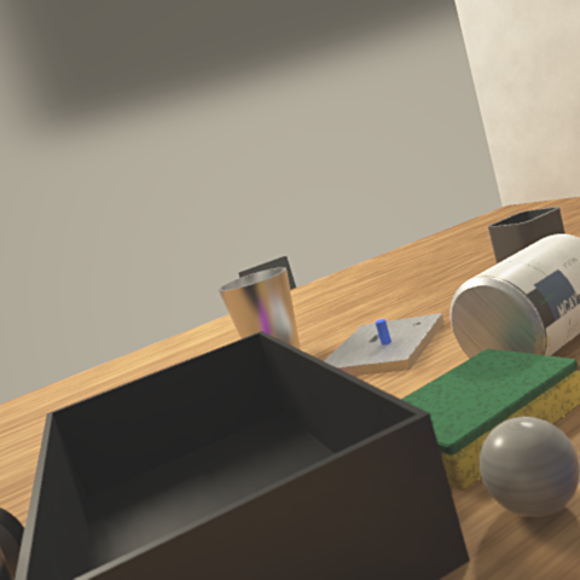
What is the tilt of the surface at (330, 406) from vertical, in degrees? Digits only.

0

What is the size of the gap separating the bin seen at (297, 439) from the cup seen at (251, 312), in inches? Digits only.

4

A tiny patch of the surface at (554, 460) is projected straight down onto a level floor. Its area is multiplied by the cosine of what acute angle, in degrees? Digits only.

62

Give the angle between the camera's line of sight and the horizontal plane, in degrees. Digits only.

10

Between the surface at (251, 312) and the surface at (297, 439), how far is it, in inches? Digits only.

7

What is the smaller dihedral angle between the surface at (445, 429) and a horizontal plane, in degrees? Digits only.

0

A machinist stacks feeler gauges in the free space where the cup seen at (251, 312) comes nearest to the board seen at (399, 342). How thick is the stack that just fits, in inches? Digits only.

2

